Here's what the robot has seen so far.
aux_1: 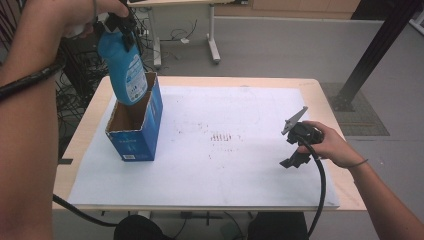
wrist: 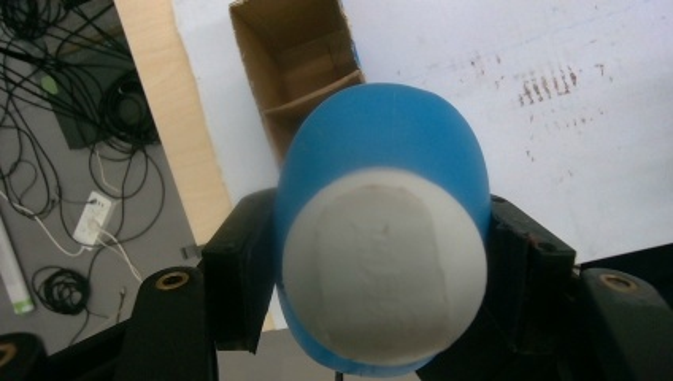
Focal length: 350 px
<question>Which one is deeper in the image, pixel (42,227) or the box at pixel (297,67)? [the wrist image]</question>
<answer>Pixel (42,227).</answer>
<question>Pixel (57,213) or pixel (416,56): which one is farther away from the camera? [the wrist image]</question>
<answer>Pixel (57,213).</answer>
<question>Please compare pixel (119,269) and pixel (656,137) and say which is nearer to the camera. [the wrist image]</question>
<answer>Pixel (656,137).</answer>
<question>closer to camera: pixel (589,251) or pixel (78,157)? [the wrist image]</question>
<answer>Pixel (589,251).</answer>
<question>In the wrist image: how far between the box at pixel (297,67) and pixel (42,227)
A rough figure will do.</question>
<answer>Roughly 145 cm.</answer>
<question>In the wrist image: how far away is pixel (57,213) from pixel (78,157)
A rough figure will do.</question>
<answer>Roughly 25 cm.</answer>
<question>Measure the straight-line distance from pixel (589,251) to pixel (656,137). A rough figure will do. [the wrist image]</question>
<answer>Roughly 16 cm.</answer>
